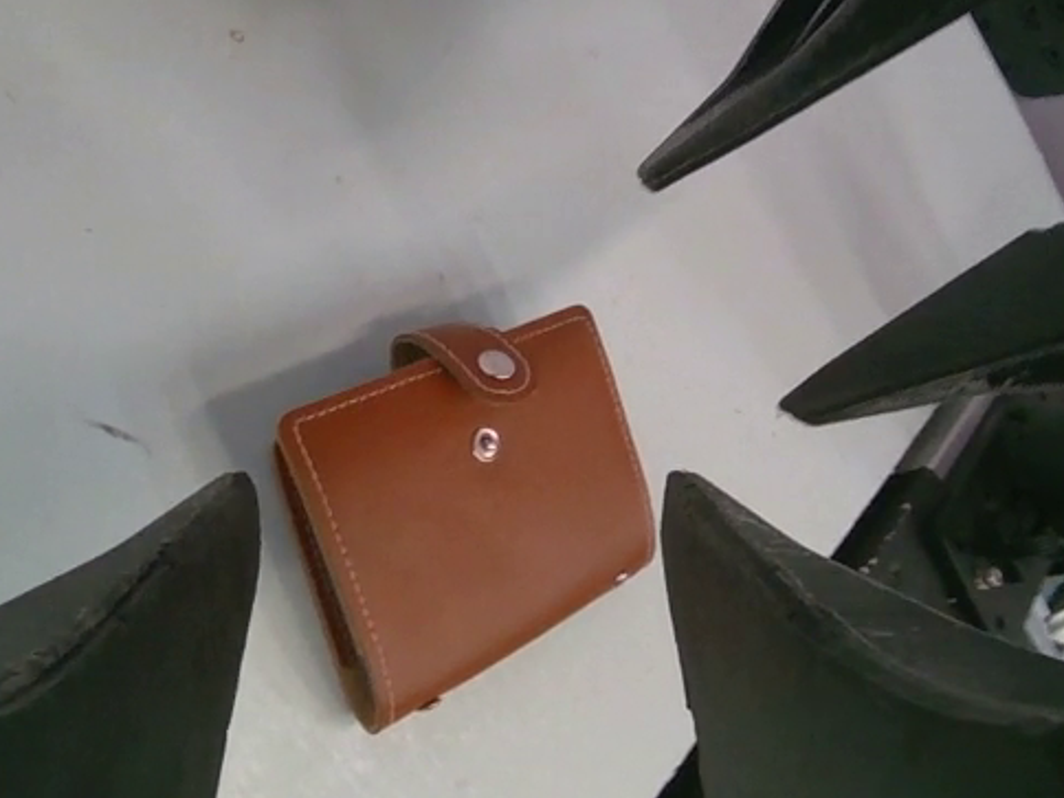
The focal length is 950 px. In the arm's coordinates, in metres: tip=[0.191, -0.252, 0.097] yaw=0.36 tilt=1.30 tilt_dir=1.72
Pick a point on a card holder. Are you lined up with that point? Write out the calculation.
Card holder: at (460, 467)
Going straight down, the gripper lands at: (228, 567)
Error right in the image ≈ 0.048 m
Error up in the image ≈ 0.027 m
Image right, in the arm's axes = (cos(yaw), sin(yaw)) = (cos(0.36), sin(0.36)) = (0.936, 0.352)
Image up, in the arm's axes = (-sin(yaw), cos(yaw)) = (-0.352, 0.936)
Move = error right × image right + error up × image up = 0.048 × (0.936, 0.352) + 0.027 × (-0.352, 0.936) = (0.035, 0.042) m
New position = tip + move = (0.191, -0.252) + (0.035, 0.042) = (0.226, -0.210) m
Length of the move = √(0.035² + 0.042²) = 0.055 m
Lined up (within 0.02 m)? 0.055 ≥ 0.02, so no
